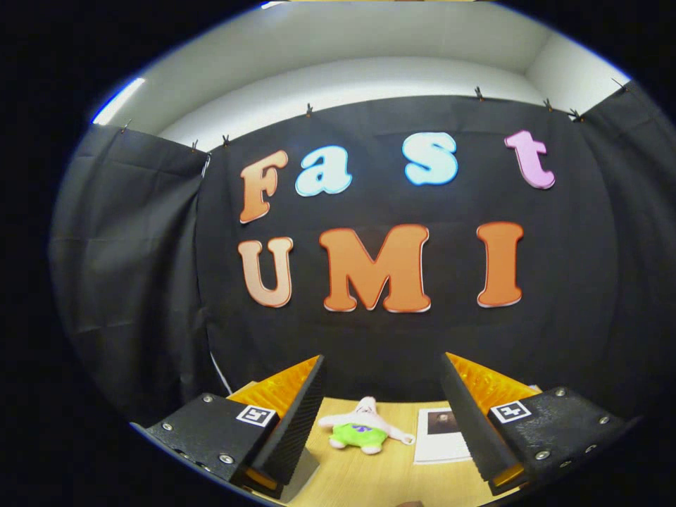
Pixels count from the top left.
### Is the spot at x=550, y=319 in front of the small plush toy @ x=362, y=431, as seen from the camera?
No.

### Depth to the spot at x=469, y=102, please. Give it in m.
Approximately 0.649 meters.

### Of the two, the spot at x=323, y=426 and the spot at x=328, y=132, which is closest to the camera?
The spot at x=323, y=426.

### The spot at x=336, y=279 vs the spot at x=301, y=105, which is nearer the lens?
The spot at x=336, y=279.

### What's the 3D distance the spot at x=301, y=105 to the small plush toy @ x=362, y=431, in m?
Approximately 1.559 meters.

### What's the camera depth reading for the spot at x=355, y=431, in m?
Approximately 0.396 meters.

### How far apart, point to point, are the spot at x=550, y=319 and the spot at x=469, y=102, in m?
Approximately 1.047 meters.

